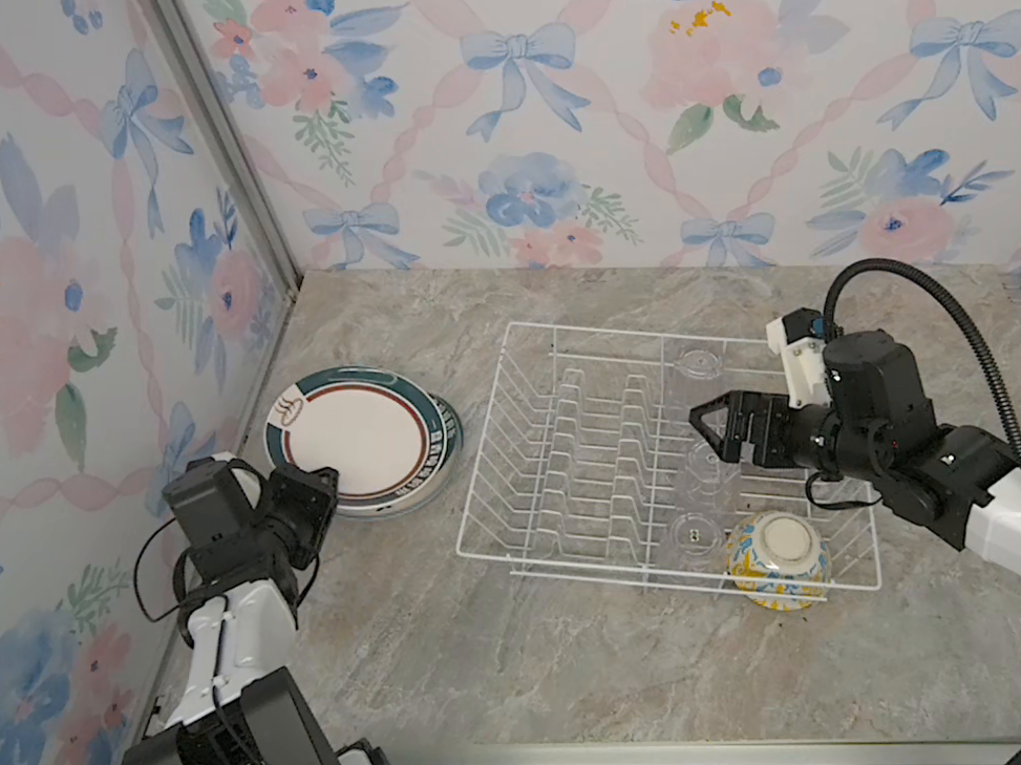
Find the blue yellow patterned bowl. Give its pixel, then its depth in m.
(780, 559), 0.859 m
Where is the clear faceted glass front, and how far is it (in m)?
(695, 537), 0.837 m
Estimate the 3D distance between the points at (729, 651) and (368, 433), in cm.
49.4
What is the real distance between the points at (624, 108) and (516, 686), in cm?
72.2
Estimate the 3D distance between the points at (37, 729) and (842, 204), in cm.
112.5
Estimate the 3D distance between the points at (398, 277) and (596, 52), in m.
0.479
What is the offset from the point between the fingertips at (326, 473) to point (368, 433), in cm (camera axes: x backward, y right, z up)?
-6.8, 2.6, 3.9
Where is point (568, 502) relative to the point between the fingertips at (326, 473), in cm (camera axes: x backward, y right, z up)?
-8.2, 26.7, -4.7
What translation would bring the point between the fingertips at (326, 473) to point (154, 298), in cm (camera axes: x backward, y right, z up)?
-4.0, -21.8, 20.1
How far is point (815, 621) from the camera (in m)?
0.887
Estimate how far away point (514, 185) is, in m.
1.129
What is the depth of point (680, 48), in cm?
96.9
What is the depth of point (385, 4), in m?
0.928
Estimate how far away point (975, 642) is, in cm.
87.4
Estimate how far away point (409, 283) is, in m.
1.226
